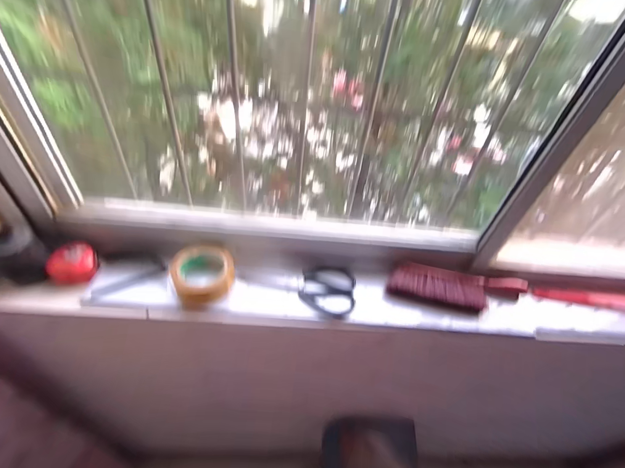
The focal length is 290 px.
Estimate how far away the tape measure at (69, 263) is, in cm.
51.3
